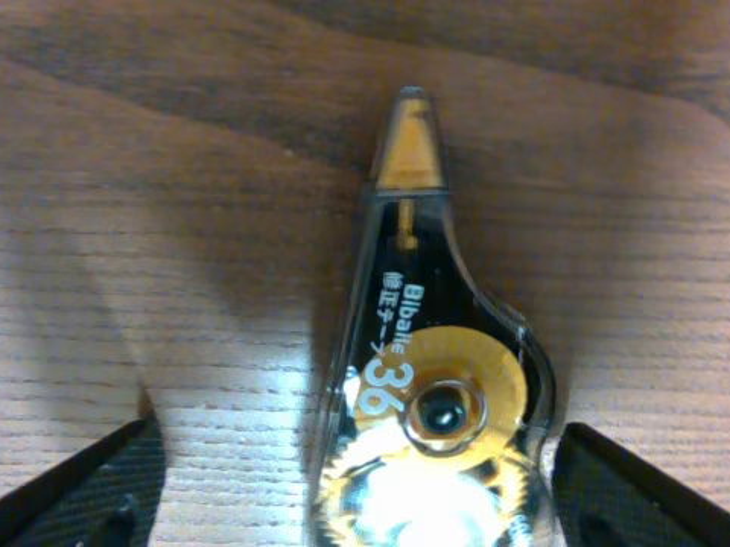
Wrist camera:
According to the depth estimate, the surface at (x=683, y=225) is 8.4 cm from the camera.
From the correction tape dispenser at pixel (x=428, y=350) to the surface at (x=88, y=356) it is 6.0 cm.
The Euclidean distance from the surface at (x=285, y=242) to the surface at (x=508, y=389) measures 4.2 cm.
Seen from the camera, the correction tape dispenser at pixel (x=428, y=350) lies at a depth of 7.4 cm.
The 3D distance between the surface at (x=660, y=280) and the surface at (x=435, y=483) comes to 5.3 cm.
